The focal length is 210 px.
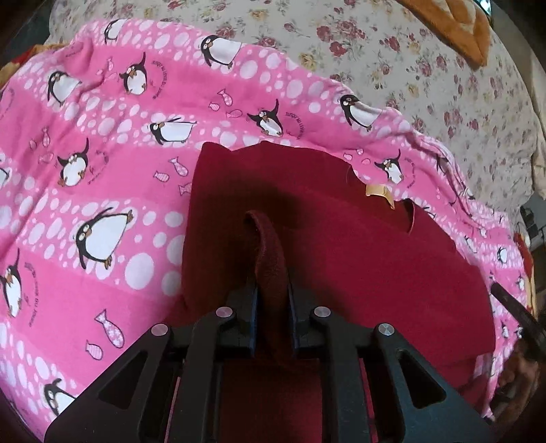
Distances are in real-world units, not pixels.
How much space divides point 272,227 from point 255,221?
0.40 inches

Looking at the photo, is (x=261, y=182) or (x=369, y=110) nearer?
(x=261, y=182)

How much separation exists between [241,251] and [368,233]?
10.3 centimetres

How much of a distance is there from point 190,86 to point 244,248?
0.215 meters

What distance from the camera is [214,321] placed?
7.1cm

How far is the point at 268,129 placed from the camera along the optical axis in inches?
9.57

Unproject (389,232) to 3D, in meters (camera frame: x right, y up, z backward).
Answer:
(0.111, -0.008, -0.172)

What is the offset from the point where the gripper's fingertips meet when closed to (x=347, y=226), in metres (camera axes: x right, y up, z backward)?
(0.058, 0.032, -0.019)

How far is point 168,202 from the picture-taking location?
0.147 meters

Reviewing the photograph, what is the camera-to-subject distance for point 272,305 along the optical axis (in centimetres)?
9.0

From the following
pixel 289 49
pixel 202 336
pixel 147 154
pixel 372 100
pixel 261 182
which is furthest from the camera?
pixel 372 100

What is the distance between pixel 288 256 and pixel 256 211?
0.031 m

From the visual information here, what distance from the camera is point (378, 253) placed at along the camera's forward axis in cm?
14.8

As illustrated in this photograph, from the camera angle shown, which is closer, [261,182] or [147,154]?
[261,182]

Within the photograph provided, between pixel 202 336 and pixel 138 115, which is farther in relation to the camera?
pixel 138 115

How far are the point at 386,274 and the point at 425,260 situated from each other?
74 millimetres

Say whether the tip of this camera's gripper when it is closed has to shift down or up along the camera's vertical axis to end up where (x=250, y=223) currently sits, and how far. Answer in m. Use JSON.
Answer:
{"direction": "up", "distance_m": 0.035}

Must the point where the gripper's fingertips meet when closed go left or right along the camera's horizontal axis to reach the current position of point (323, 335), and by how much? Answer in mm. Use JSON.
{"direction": "right", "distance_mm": 20}

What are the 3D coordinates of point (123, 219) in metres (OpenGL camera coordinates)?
(-0.106, 0.003, -0.126)

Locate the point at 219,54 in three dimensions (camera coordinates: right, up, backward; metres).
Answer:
(-0.059, 0.196, -0.181)

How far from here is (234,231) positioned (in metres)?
0.120

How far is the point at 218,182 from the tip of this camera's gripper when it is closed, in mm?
71

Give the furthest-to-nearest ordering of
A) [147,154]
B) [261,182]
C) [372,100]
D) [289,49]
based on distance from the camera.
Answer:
[372,100], [289,49], [147,154], [261,182]

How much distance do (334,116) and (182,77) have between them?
19.3 centimetres

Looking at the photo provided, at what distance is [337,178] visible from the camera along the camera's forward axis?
0.709 feet

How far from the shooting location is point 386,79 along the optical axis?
219mm

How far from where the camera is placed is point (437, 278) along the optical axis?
0.156m
